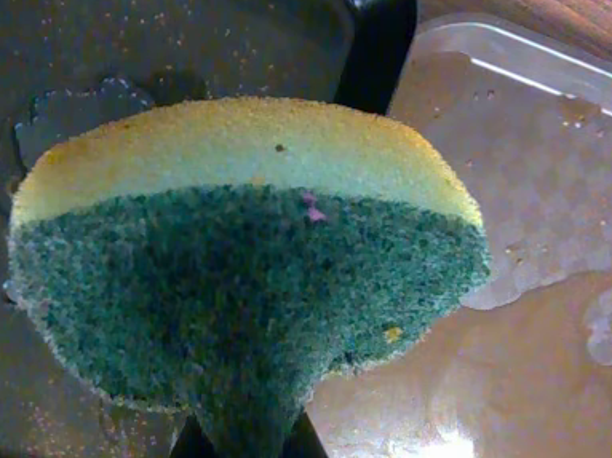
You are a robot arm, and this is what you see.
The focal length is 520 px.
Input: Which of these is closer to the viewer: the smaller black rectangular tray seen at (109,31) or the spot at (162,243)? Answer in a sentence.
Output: The spot at (162,243) sits closer.
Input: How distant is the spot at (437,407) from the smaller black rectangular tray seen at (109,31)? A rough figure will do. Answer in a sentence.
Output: I get 231 mm.
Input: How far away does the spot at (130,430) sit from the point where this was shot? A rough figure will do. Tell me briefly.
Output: Roughly 230 mm.
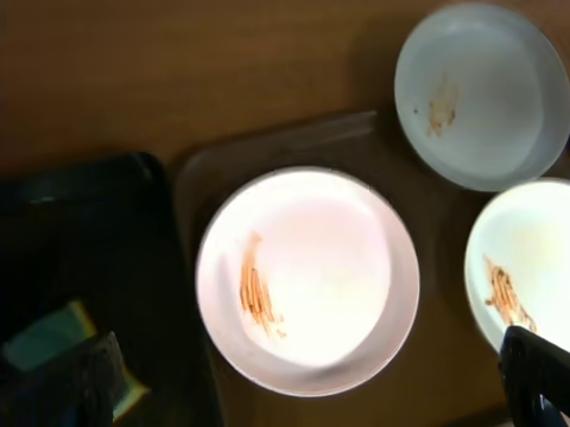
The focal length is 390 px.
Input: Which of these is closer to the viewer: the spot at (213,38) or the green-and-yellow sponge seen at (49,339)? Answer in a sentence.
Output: The green-and-yellow sponge seen at (49,339) sits closer.
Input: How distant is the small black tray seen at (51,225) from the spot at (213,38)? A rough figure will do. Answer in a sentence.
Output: I get 240 mm.
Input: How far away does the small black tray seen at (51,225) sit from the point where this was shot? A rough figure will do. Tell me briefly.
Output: Roughly 350 mm.
